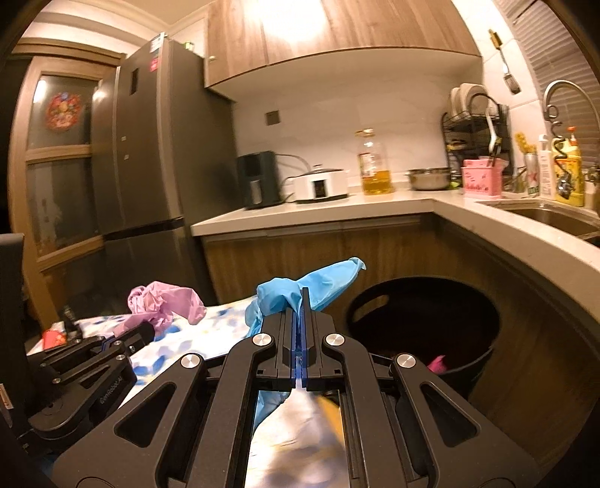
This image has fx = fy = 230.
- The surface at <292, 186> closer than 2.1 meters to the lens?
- yes
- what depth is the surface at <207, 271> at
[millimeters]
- Estimated at 1020 millimeters.
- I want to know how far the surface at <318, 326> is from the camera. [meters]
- The depth is 0.095 meters.
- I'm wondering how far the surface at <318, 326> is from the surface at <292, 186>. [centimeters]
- Roughly 126.4 centimeters.
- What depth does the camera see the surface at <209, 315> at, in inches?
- Roughly 19.2 inches.
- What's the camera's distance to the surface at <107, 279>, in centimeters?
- 104.3 centimeters.
